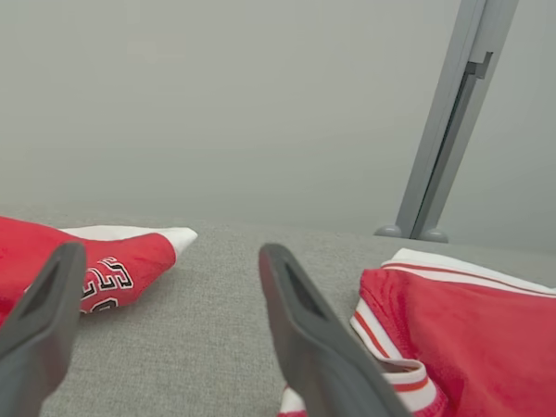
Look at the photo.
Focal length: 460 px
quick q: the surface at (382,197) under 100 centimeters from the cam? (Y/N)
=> Y
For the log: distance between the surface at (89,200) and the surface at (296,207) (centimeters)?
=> The real-world distance between the surface at (89,200) and the surface at (296,207) is approximately 33.3 centimeters.
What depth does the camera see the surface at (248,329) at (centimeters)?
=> From the lens, the surface at (248,329) is about 27.7 centimeters away.
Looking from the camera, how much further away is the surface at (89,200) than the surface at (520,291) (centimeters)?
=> The front-to-back separation from the surface at (520,291) back to the surface at (89,200) is 38.2 centimeters.
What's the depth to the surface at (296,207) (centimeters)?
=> Relative to the camera, the surface at (296,207) sits at a depth of 72.8 centimeters.
